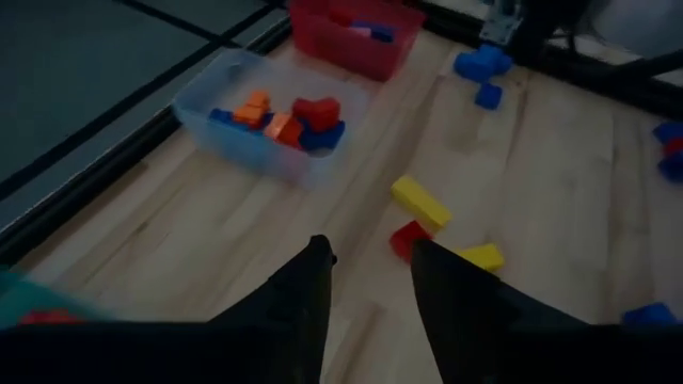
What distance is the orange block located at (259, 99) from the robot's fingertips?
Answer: 0.362m
